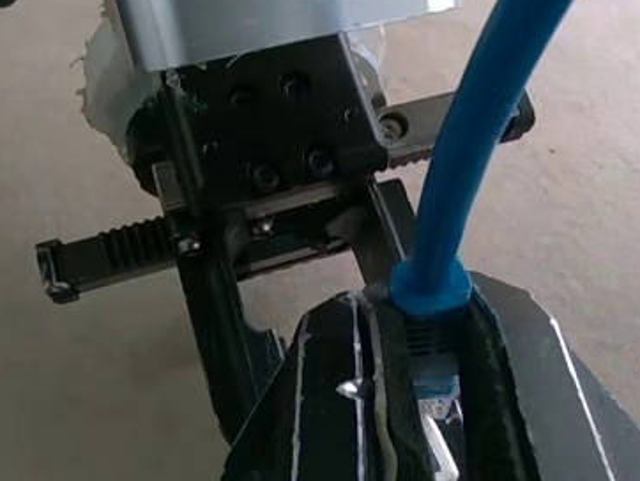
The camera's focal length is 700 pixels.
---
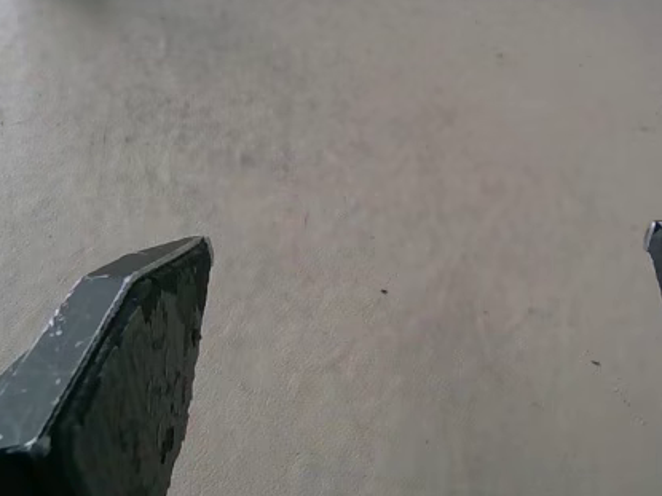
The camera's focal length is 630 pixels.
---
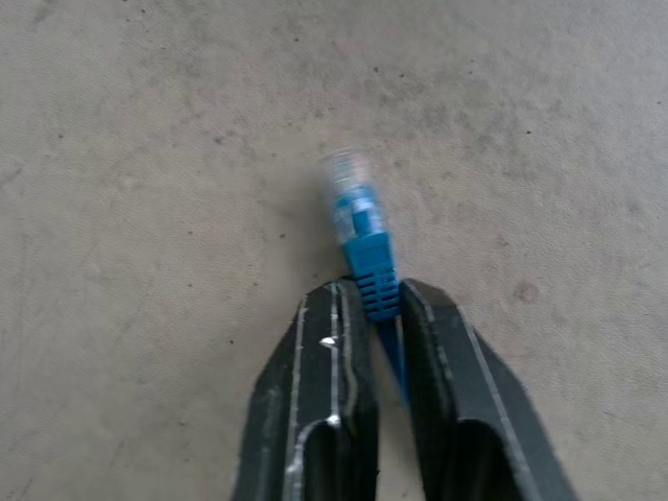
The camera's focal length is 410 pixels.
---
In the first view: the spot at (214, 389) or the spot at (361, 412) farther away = spot at (214, 389)
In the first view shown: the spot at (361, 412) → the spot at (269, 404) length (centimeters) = 1.0
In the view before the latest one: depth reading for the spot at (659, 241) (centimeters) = 9.4
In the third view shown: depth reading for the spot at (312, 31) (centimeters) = 11.1
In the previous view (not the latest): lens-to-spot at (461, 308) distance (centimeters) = 14.5
